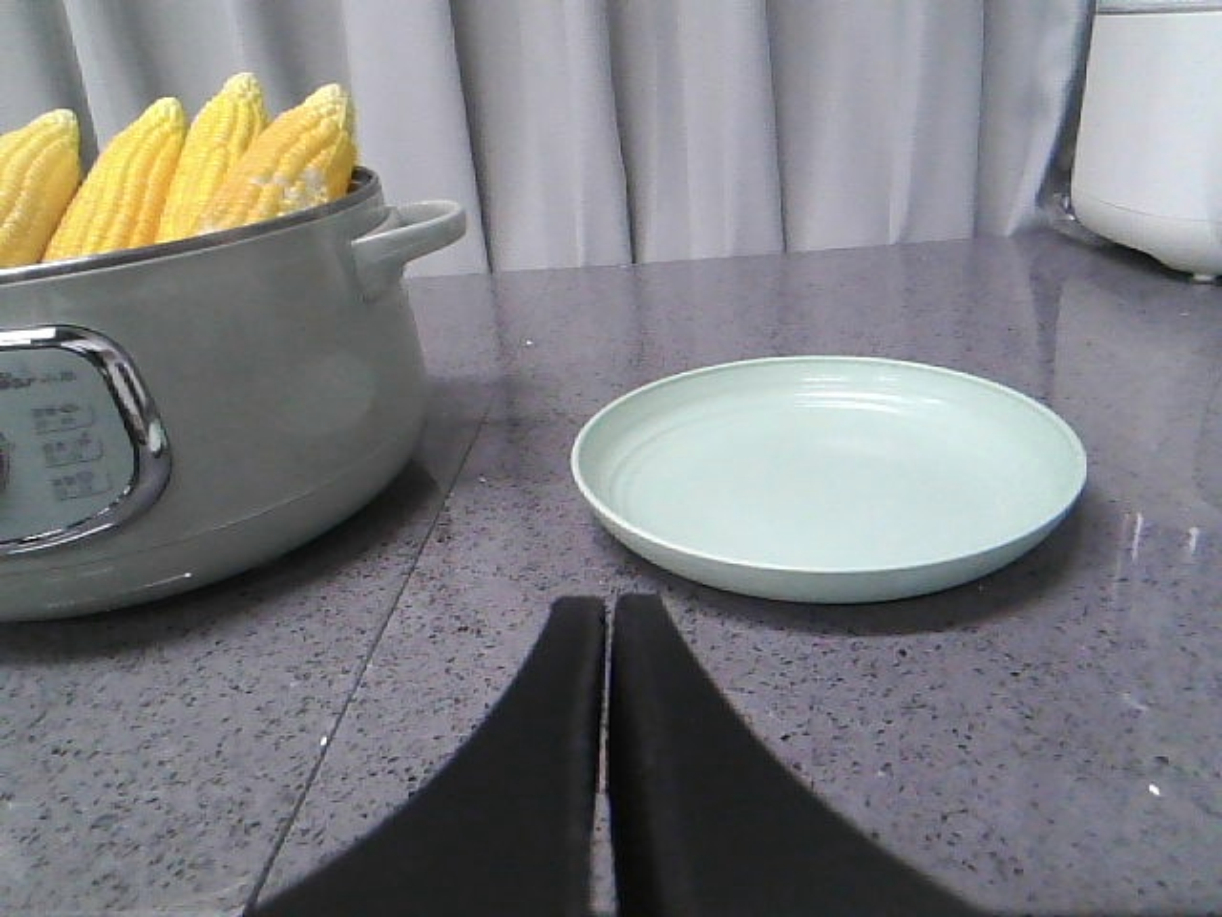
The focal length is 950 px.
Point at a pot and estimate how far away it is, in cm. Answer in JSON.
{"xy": [191, 442], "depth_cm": 32.1}
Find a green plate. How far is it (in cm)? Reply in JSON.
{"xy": [831, 470], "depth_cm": 40.5}
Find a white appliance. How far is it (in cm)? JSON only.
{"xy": [1152, 115], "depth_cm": 60.2}
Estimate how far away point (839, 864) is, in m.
0.064
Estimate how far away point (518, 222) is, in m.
0.815
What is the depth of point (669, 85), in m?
0.763
